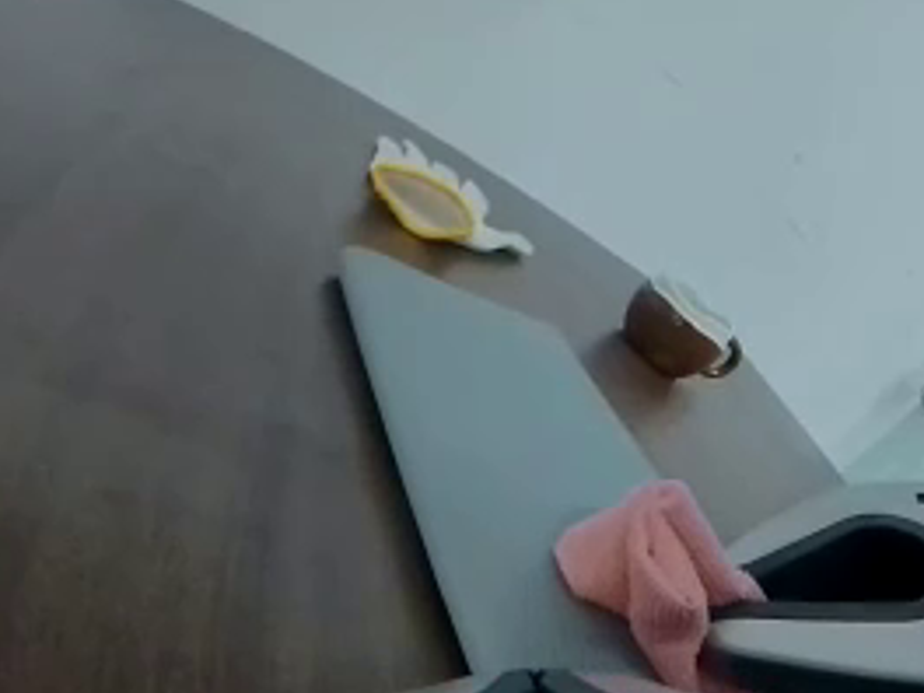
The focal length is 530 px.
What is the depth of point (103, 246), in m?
0.160
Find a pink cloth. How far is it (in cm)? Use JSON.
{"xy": [649, 565], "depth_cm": 15.1}
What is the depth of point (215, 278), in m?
0.189
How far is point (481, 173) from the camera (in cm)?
63.7
